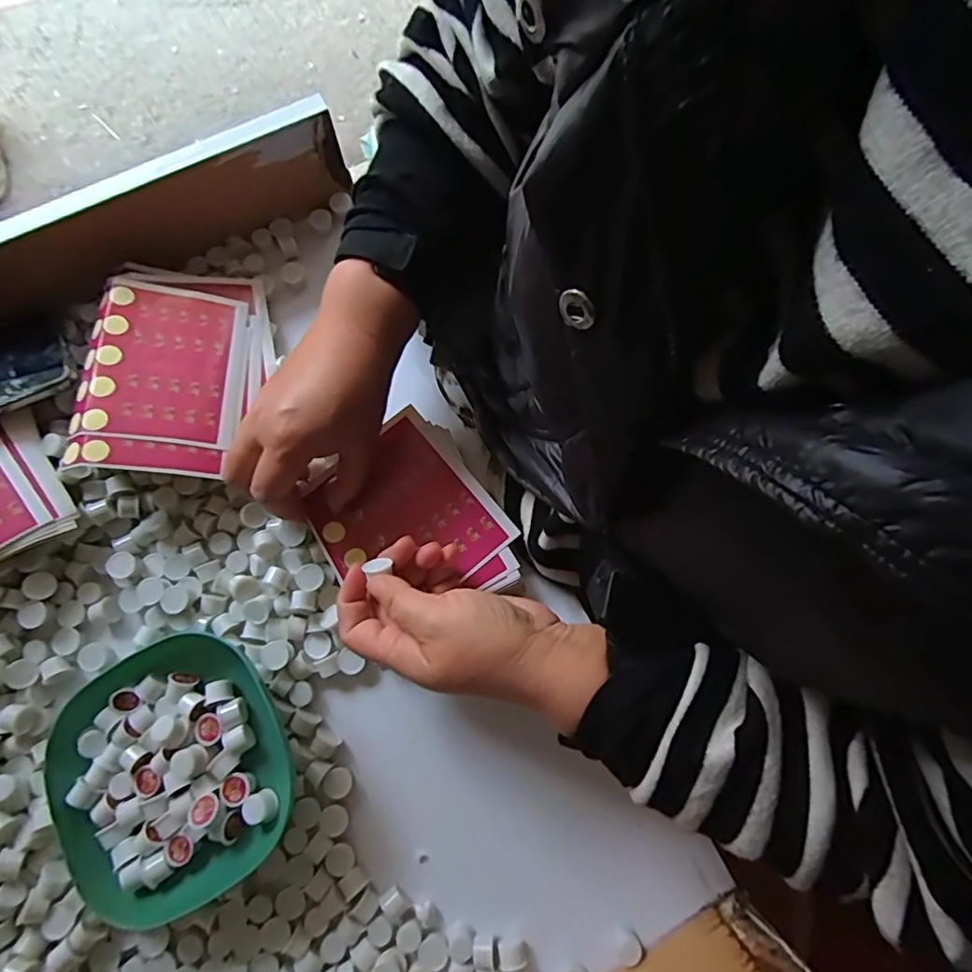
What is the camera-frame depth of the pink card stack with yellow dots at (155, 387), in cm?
36.8
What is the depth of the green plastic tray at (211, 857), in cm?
31.7
